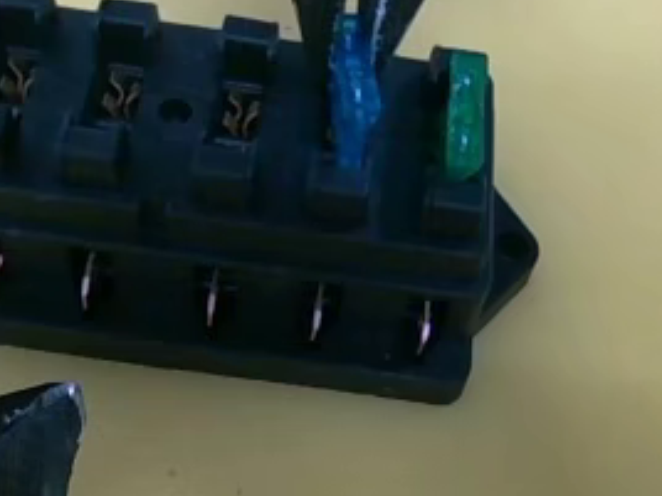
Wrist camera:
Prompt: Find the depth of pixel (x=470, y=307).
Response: The estimated depth of pixel (x=470, y=307) from the camera is 5.1 inches.

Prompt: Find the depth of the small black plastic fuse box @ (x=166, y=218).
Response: The estimated depth of the small black plastic fuse box @ (x=166, y=218) from the camera is 4.9 inches.

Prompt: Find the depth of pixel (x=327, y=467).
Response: The estimated depth of pixel (x=327, y=467) from the camera is 5.2 inches.

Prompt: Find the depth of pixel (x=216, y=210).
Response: The estimated depth of pixel (x=216, y=210) from the camera is 4.9 inches.

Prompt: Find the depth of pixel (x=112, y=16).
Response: The estimated depth of pixel (x=112, y=16) from the camera is 5.3 inches.

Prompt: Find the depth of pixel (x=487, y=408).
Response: The estimated depth of pixel (x=487, y=408) from the camera is 5.4 inches.

